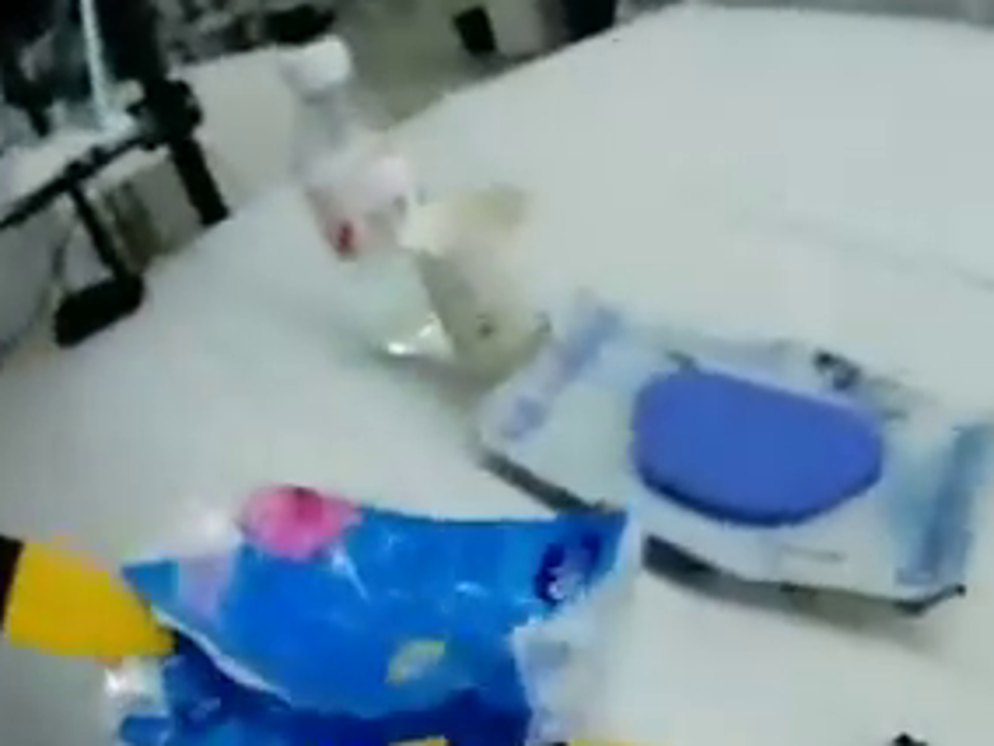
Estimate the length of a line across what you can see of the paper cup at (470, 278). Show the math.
Actual size ~ 8.5 cm
Endpoints: (460, 195), (481, 365)
Apparent size = sqrt((481 - 460)**2 + (365 - 195)**2) = 171 px
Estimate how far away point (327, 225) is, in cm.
37.3
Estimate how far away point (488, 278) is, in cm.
32.8
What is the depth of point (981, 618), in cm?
19.8
